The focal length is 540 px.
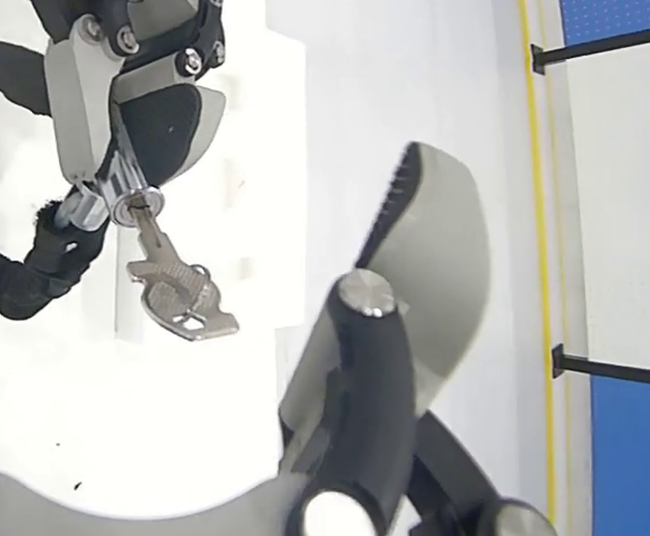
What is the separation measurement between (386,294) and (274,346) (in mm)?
548

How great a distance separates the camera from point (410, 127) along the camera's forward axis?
1984mm

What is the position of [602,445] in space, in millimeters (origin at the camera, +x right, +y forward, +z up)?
(1336, 3228, -853)

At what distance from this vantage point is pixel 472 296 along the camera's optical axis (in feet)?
0.298

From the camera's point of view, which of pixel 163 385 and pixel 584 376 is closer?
pixel 163 385

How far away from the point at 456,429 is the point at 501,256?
0.763 meters

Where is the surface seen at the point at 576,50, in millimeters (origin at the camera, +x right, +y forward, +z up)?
(1240, 2861, 1075)

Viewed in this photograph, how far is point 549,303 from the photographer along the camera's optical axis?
3.079 metres

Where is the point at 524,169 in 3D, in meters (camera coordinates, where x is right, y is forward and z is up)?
(0.923, 2.804, 0.476)

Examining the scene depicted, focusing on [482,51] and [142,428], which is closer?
[142,428]

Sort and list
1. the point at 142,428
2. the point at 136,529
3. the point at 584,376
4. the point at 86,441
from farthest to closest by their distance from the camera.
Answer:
the point at 584,376
the point at 142,428
the point at 86,441
the point at 136,529

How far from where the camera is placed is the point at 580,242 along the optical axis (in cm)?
313.0

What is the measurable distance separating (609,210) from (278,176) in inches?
112.04

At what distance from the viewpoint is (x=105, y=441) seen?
0.463 meters

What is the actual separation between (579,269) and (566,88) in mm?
921

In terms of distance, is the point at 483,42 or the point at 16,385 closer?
the point at 16,385

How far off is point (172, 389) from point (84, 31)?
1.364ft

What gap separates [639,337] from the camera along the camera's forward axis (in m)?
3.091

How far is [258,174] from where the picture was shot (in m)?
0.539

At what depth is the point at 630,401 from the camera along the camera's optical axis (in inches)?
124.32

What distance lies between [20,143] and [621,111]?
120.09 inches

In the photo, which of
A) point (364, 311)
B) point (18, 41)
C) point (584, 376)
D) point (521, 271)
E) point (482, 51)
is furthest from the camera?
point (584, 376)

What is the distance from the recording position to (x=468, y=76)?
2346 millimetres
